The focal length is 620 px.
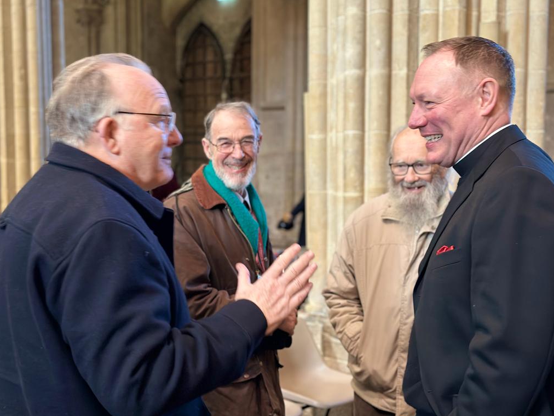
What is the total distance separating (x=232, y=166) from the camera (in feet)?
9.17

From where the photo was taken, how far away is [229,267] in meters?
2.58

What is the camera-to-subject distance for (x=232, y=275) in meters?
2.59

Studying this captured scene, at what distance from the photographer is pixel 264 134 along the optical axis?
10.9 metres

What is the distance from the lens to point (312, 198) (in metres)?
4.82

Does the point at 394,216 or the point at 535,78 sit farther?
the point at 535,78

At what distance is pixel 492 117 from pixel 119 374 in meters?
1.12

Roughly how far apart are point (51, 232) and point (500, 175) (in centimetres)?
103

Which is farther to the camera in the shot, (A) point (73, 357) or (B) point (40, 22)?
(B) point (40, 22)

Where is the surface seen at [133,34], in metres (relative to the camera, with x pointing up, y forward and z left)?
(3.51, 12.47, 2.89)

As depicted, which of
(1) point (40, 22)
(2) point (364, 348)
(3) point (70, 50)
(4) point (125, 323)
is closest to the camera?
(4) point (125, 323)

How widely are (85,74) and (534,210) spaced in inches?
42.4

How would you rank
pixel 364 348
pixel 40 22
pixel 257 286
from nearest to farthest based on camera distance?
1. pixel 257 286
2. pixel 364 348
3. pixel 40 22

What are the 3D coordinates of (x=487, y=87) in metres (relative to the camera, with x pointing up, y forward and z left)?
(0.31, 1.60, -0.54)

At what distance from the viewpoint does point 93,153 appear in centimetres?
146

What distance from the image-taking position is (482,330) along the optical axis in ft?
4.62

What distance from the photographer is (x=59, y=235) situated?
1.28 metres

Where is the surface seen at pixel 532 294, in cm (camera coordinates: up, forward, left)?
(-19, 136, -56)

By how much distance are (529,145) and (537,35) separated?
2.90 metres

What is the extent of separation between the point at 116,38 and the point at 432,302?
11858 mm

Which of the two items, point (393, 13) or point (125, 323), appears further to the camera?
point (393, 13)

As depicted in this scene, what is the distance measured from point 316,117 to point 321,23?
2.29 ft

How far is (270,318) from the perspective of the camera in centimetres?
148
